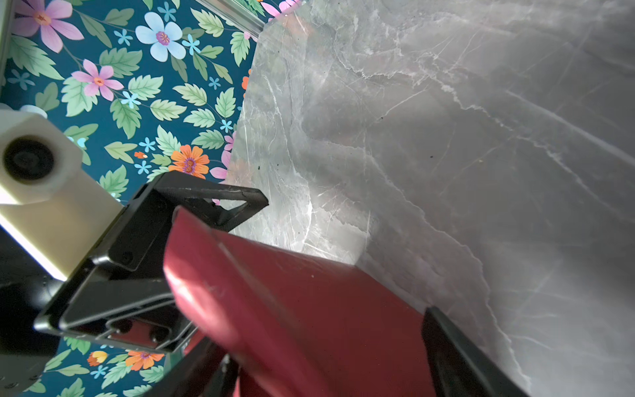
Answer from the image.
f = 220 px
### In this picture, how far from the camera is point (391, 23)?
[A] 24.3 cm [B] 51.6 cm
A

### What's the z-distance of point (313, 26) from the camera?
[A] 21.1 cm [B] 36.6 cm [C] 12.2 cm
B

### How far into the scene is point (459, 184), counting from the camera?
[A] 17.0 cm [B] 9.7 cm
A

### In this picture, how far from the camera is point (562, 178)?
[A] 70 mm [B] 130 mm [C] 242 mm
B

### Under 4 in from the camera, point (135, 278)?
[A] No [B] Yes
A

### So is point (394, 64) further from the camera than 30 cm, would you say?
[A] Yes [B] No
B

